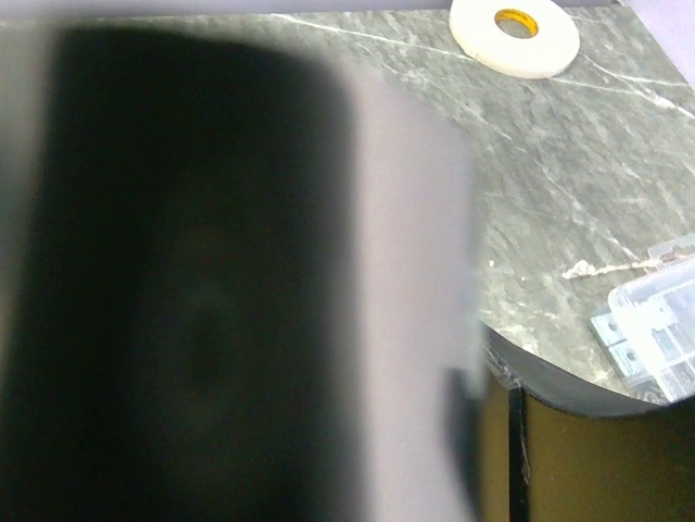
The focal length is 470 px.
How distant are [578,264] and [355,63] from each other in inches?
9.13

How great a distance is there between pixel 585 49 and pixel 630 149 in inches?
4.77

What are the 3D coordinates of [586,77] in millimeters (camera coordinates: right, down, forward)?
(215, -164, 410)

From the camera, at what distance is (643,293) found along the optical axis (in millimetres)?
266

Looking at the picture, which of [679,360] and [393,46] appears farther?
[393,46]

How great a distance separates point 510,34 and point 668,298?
0.919 feet

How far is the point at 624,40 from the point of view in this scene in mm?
445

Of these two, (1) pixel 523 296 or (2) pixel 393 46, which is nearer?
(1) pixel 523 296

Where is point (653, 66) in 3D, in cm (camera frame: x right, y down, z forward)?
(29.1, -18.4, 43.1)

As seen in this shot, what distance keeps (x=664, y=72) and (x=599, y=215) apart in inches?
8.14

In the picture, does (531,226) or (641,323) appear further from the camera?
(531,226)

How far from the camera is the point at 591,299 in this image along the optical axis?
0.992 feet

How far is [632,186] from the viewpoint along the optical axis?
1.163 ft

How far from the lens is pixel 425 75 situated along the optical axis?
15.16 inches

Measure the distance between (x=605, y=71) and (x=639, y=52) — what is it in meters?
0.056

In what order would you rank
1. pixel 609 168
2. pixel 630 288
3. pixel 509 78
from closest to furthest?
pixel 630 288 → pixel 609 168 → pixel 509 78

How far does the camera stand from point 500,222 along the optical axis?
324mm

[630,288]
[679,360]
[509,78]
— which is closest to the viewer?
[679,360]

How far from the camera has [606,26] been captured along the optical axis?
45.2cm

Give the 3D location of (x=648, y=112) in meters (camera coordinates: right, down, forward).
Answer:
(0.265, -0.130, 0.399)

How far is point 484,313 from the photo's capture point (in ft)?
0.949

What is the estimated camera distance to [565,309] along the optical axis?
0.975ft

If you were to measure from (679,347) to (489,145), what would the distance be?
0.618 feet
